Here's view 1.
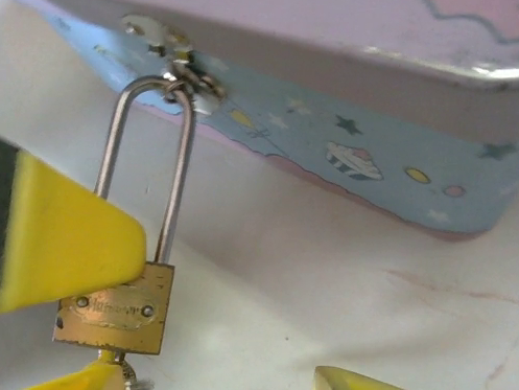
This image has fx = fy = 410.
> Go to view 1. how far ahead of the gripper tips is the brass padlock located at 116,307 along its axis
1.3 cm
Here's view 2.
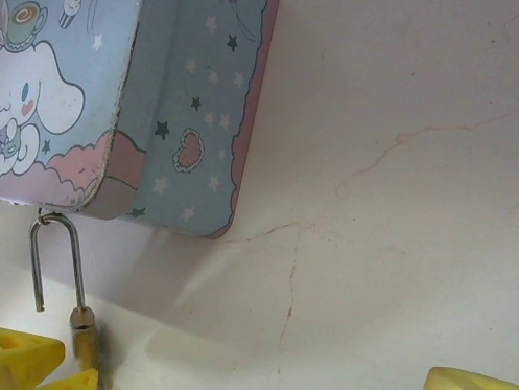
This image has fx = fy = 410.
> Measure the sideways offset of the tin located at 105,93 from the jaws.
3.7 cm left
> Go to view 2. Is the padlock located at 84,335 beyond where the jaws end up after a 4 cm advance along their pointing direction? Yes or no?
yes
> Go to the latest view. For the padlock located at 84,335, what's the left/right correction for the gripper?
6.8 cm left
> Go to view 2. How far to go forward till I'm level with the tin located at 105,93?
6.9 cm
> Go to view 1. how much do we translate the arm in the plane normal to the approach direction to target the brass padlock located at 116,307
2.5 cm left; 1.2 cm up
